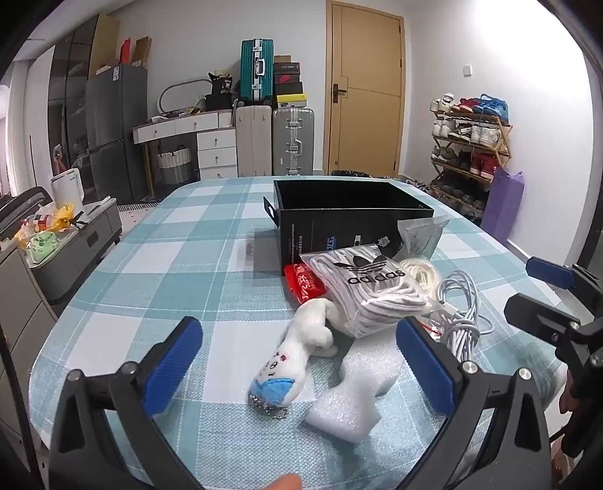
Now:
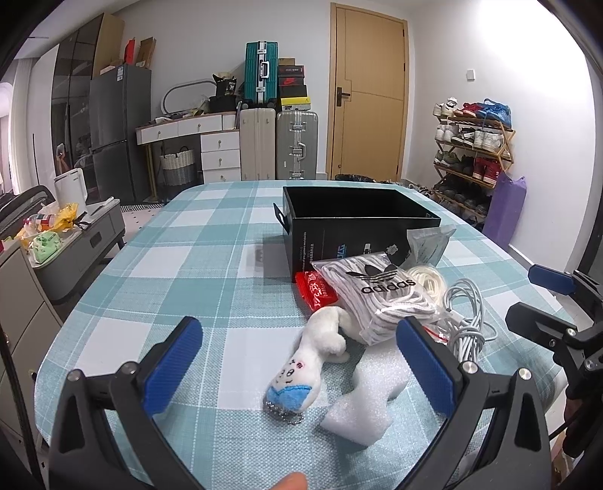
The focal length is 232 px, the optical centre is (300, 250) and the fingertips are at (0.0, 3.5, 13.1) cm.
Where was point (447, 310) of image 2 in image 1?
[440, 302]
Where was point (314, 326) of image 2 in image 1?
[300, 319]
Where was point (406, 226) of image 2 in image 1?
[397, 217]
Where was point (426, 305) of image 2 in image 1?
[416, 296]
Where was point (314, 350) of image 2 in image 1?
[300, 343]
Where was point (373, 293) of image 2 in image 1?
[360, 283]
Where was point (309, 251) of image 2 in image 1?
[297, 243]
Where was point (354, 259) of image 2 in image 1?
[343, 251]
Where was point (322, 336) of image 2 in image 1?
[308, 328]
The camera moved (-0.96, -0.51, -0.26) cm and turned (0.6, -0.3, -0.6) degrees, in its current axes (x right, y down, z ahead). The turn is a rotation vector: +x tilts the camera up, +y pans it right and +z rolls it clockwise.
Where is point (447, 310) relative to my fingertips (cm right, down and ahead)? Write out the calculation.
Same point in image 1: (440, 302)
Lens distortion: too large to triangulate
Depth by eye ≈ 17.5 cm
Right of the camera ≈ 13.4 cm
Down from the camera ≈ 5.4 cm
From the fingertips = (right, down, depth) − fingertips = (13.4, 5.4, 17.5) − (0.0, 3.5, 13.1) = (13.4, 1.9, 4.4) cm
If I closed now, would that point be between the fingertips? no
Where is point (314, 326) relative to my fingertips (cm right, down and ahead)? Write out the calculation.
Same point in image 1: (300, 319)
Lens distortion: small
Corrected for the turn = (300, 319) rotated by (-0.6, 0.3, 0.6) degrees = (300, 322)
Shift in x = 300 − 314 = -14 px
Pixels from centre = 300 − 300 = 0 px
Depth = (focal length × move right − pixels from centre × move ahead) / shift = (232 × (-0.96) − 0 × (-0.26)) / (-14) = (-222.72 − 0) / (-14) = -222.72 / (-14) = 15.9 cm
Right of the camera ≈ 1.0 cm
Down from the camera ≈ 5.4 cm
From the fingertips = (right, down, depth) − fingertips = (1.0, 5.4, 15.9) − (0.0, 3.5, 13.1) = (1.0, 1.9, 2.8) cm
If I closed now, would that point be between the fingertips? no
